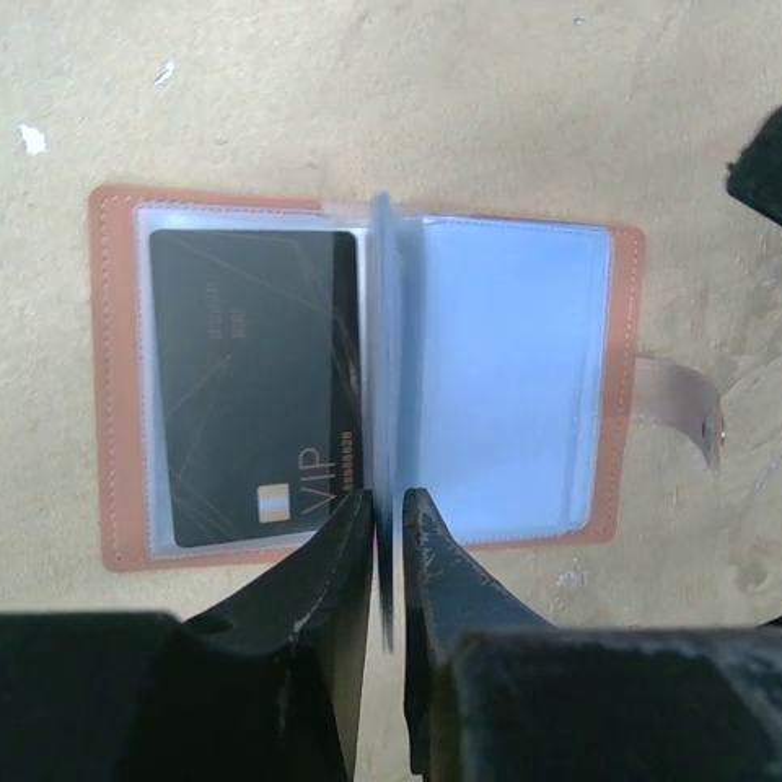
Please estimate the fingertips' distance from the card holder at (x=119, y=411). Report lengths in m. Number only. 0.082
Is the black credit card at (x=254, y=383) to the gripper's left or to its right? left
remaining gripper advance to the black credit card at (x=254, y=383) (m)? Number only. 0.040
